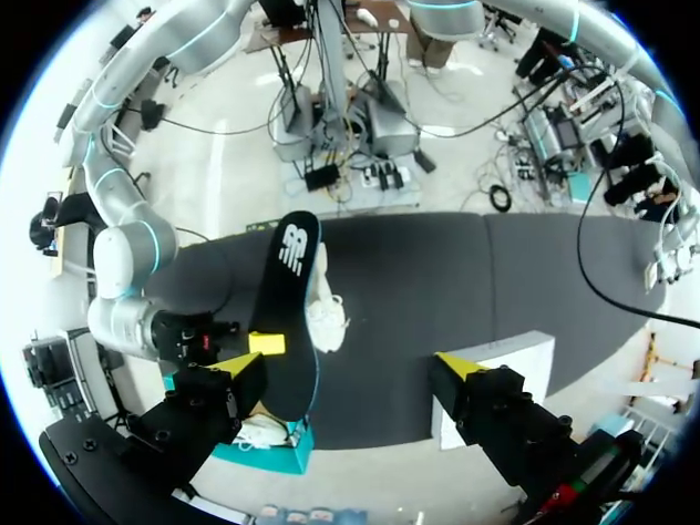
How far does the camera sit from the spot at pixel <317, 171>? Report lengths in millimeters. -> 1264 millimeters from the camera.
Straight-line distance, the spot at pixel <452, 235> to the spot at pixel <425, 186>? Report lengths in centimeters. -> Around 87.6 centimeters.
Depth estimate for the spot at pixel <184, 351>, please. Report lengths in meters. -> Around 0.198 meters.
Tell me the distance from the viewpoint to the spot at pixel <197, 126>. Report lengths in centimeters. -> Close to 149.3 centimeters.
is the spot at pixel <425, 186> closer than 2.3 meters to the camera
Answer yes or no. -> yes
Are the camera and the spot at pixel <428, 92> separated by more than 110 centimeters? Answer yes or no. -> yes
